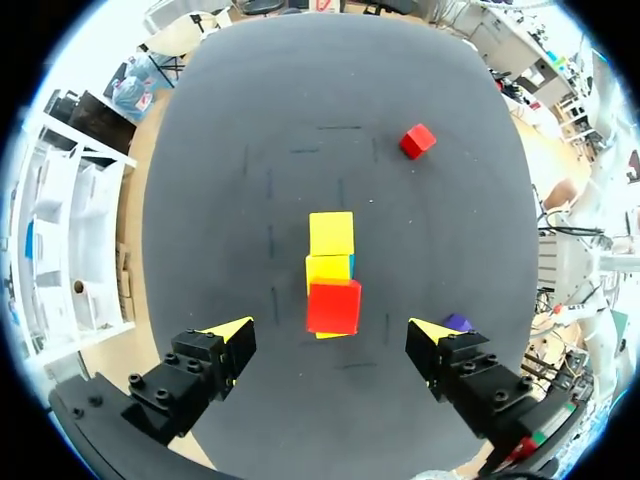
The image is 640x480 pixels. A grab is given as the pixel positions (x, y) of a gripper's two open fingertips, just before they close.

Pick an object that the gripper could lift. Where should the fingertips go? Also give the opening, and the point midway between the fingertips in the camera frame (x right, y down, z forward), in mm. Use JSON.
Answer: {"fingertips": [[295, 296], [367, 300]], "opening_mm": 52, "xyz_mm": [1, 39, 148]}

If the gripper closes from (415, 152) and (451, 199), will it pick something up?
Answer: No

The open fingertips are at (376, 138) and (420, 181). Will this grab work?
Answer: No

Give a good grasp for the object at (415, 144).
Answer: [[415, 124], [419, 170]]

